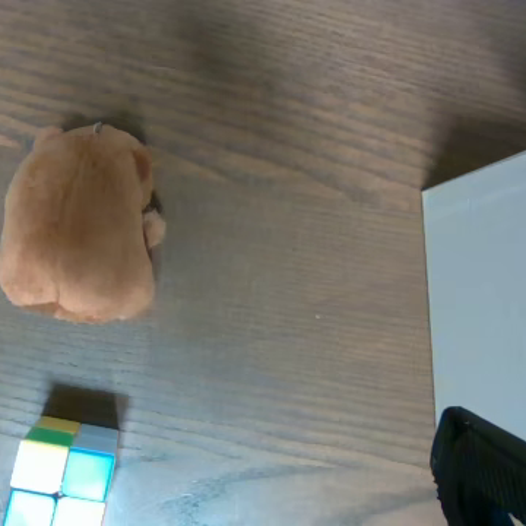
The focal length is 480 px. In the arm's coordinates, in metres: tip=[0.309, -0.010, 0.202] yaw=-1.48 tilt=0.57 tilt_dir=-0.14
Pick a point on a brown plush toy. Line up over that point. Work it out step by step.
Brown plush toy: pixel (84, 231)
Where the gripper would land: (152, 348)
Offset right in the picture ~ -0.038 m
Offset up in the picture ~ 0.062 m
Picture right, in the arm's axes = (cos(yaw), sin(yaw)) = (cos(-1.48), sin(-1.48)) = (0.091, -0.996)
Picture up, in the arm's axes = (-sin(yaw), cos(yaw)) = (0.996, 0.091)
Move = offset right * picture right + offset up * picture up = -0.038 * (0.091, -0.996) + 0.062 * (0.996, 0.091) = (0.058, 0.043) m
New position = tip + move = (0.309, -0.010) + (0.058, 0.043) = (0.367, 0.033) m
Length of the move = sqrt(0.058**2 + 0.043**2) = 0.072 m
Lined up to begin with (within 0.02 m)? 0.072 >= 0.02, so no
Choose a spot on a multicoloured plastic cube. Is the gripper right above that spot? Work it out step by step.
Multicoloured plastic cube: pixel (63, 466)
Where the gripper would land: (152, 348)
Offset right in the picture ~ -0.049 m
Offset up in the picture ~ -0.059 m
Picture right, in the arm's axes = (cos(yaw), sin(yaw)) = (cos(-1.48), sin(-1.48)) = (0.091, -0.996)
Picture up, in the arm's axes = (-sin(yaw), cos(yaw)) = (0.996, 0.091)
Move = offset right * picture right + offset up * picture up = -0.049 * (0.091, -0.996) + (-0.059) * (0.996, 0.091) = (-0.063, 0.043) m
New position = tip + move = (0.309, -0.010) + (-0.063, 0.043) = (0.246, 0.033) m
Length of the move = sqrt((-0.063)**2 + 0.043**2) = 0.076 m
Lined up (within 0.02 m)? 0.076 >= 0.02, so no
